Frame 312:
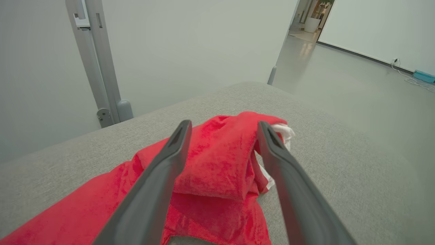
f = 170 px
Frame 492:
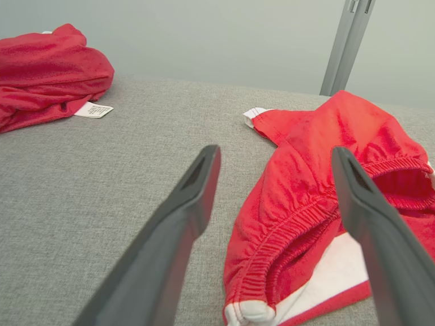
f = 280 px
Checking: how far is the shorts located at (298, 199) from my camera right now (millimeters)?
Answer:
201 mm
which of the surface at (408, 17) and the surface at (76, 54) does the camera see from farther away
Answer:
The surface at (408, 17)
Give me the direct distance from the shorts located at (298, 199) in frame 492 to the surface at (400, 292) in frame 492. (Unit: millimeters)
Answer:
144 mm
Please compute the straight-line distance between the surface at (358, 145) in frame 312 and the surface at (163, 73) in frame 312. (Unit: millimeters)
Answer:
615 mm
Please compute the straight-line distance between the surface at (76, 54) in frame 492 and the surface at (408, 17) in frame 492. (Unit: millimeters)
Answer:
724 mm
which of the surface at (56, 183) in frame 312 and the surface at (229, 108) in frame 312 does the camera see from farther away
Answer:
The surface at (229, 108) in frame 312
